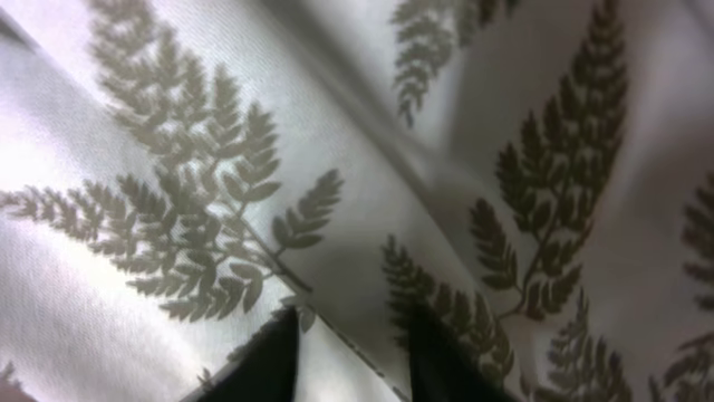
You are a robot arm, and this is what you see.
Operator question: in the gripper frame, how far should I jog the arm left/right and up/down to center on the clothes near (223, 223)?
32 millimetres to the left; 28 millimetres up
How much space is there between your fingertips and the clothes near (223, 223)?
43 millimetres
